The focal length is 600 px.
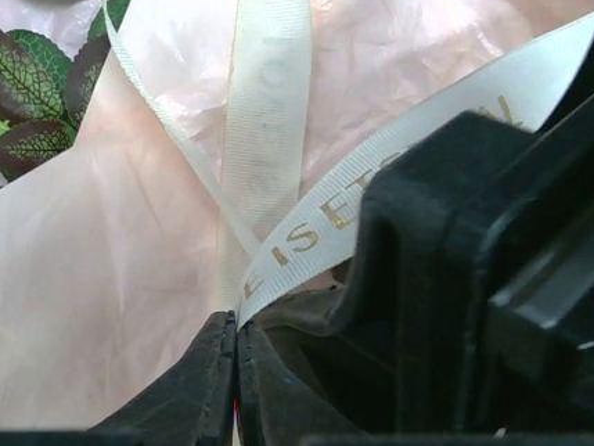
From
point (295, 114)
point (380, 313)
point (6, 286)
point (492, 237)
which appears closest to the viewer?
point (492, 237)

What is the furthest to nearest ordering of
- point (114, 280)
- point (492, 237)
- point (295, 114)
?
point (295, 114) > point (114, 280) > point (492, 237)

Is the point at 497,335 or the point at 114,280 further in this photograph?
the point at 114,280

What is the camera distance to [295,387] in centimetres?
9.5

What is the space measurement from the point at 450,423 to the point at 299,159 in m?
0.12

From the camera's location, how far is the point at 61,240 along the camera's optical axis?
15.6 cm

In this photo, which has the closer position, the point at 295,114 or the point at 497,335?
the point at 497,335

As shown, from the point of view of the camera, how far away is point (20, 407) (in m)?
0.14

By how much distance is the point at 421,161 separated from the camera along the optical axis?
7.6 cm

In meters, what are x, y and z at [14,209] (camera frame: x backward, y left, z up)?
(-0.150, 0.074, 0.003)

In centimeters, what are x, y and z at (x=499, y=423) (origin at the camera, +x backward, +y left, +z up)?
(-8.7, -2.9, -2.9)

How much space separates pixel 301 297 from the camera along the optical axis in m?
0.14

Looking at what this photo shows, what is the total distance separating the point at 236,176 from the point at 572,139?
11.9 cm

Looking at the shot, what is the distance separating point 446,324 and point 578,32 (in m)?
0.12

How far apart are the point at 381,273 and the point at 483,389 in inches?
0.82

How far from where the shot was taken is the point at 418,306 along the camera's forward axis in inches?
3.13

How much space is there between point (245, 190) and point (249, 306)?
4.9 cm

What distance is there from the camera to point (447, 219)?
7.0 centimetres

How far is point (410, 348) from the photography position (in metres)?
0.09

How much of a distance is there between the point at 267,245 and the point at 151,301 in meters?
0.04

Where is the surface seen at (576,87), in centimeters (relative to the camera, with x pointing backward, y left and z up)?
(-11.5, -5.1, 2.5)

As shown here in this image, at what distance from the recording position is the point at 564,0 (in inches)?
7.62
